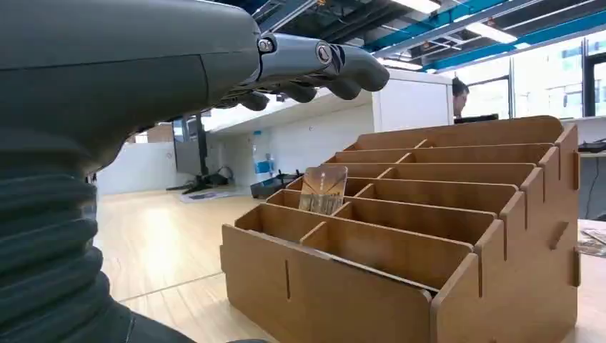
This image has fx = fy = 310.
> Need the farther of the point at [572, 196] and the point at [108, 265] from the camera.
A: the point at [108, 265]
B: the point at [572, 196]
A
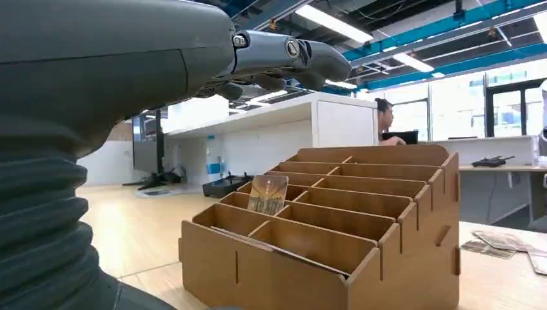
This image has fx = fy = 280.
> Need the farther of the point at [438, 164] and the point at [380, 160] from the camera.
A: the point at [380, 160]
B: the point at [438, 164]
A
